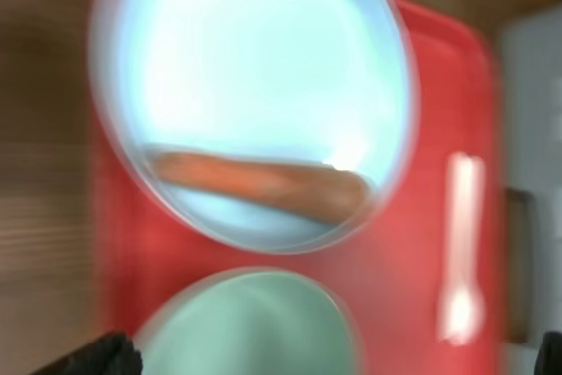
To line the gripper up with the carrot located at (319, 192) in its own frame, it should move 1.0 cm to the left and 2.2 cm down.
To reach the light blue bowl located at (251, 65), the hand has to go left.
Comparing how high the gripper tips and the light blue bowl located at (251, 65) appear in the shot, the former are lower.
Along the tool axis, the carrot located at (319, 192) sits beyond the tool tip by 13.9 cm.
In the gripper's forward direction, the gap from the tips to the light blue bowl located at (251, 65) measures 18.1 cm.
